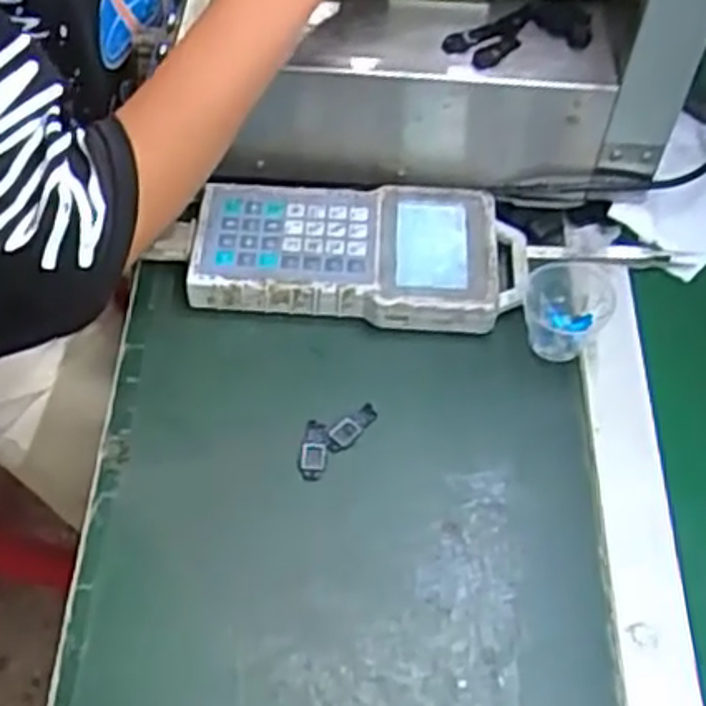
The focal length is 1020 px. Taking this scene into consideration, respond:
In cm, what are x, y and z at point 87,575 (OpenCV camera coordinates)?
(-15.0, 12.6, 56.5)

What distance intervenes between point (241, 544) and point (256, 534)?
0.01 metres

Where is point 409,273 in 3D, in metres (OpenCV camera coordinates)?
(0.037, -0.053, 0.681)

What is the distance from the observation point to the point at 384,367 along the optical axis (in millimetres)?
659

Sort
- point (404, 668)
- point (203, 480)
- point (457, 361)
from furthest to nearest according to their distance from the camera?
point (457, 361) > point (203, 480) > point (404, 668)

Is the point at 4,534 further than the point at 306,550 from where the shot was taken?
Yes

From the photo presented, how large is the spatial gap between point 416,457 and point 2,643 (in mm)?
836

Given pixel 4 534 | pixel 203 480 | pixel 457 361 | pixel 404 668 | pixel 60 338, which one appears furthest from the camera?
pixel 4 534

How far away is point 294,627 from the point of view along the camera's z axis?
1.825 ft

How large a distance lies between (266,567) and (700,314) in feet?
1.15

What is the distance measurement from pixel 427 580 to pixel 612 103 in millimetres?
329

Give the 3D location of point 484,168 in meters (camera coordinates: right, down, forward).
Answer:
(0.092, -0.130, 0.728)

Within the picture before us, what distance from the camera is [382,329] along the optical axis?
677 millimetres

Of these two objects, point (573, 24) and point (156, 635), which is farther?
point (573, 24)

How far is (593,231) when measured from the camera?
74.0 centimetres

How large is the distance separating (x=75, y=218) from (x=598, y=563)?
360 mm

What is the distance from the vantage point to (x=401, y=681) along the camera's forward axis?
54.0 centimetres

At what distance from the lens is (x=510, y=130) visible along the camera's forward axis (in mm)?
701

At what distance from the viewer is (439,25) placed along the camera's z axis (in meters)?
0.70

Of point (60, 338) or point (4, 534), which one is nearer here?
point (60, 338)

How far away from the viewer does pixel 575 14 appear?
689 mm

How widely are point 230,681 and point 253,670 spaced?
0.54 inches

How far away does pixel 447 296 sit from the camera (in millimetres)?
663
